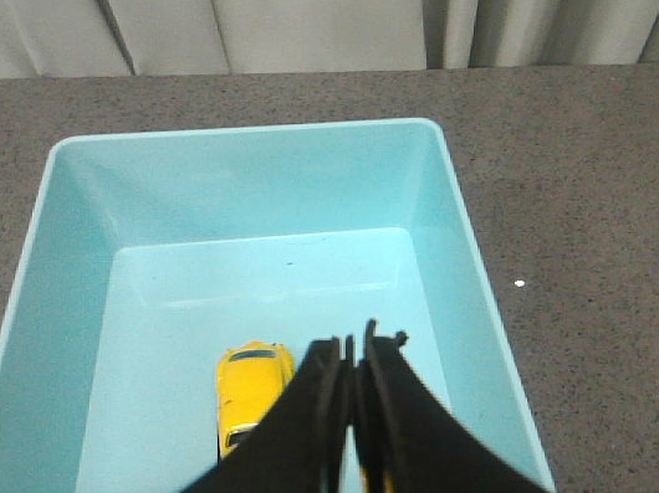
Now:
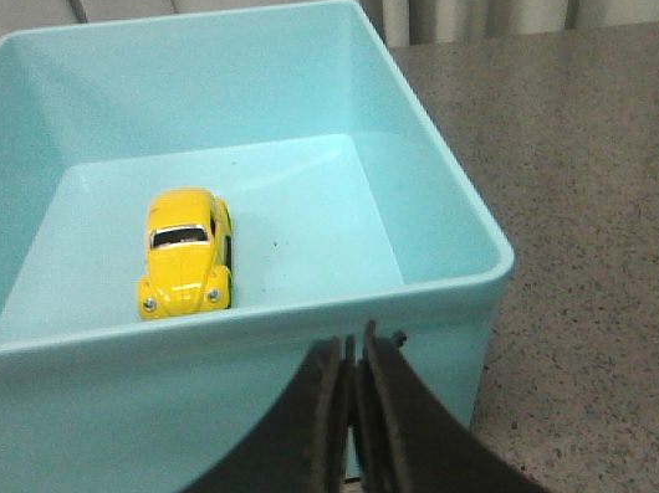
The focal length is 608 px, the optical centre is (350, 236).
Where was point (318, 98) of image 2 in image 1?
[380, 198]
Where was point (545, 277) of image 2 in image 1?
[597, 478]
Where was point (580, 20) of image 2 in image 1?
[655, 43]
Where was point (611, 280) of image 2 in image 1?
[658, 489]
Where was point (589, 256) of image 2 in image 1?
[641, 451]
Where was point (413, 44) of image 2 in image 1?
[471, 57]
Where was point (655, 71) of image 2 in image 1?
out of view
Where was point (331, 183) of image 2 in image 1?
[389, 306]
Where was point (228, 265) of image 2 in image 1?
hidden
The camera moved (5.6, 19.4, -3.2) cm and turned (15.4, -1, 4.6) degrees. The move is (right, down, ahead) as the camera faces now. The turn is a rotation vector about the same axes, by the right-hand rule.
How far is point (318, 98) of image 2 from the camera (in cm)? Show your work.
In image 1: (380, 198)
Lens distortion: small
Corrected for the turn = (380, 198) rotated by (-15.4, 1, -4.6) degrees = (395, 360)
Parallax in y = 360 - 98 = 262 px
Pixels from centre = 360 - 236 = 124 px
Depth = (focal length * move down - pixels from centre * move ahead) / parallax = (608 * 19.4 - 124 * (-3.2)) / 262 = (11795.2 - (-396.8)) / 262 = 12192 / 262 = 46.5 cm
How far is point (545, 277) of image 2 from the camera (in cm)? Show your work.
In image 1: (597, 478)
Lens distortion: small
Corrected for the turn = (597, 478) rotated by (-15.4, 1, -4.6) degrees = (679, 672)
Parallax in y = 672 - 277 = 395 px
Pixels from centre = 672 - 236 = 436 px
Depth = (focal length * move down - pixels from centre * move ahead) / parallax = (608 * 19.4 - 436 * (-3.2)) / 395 = (11795.2 - (-1395.2)) / 395 = 13190.4 / 395 = 33.4 cm
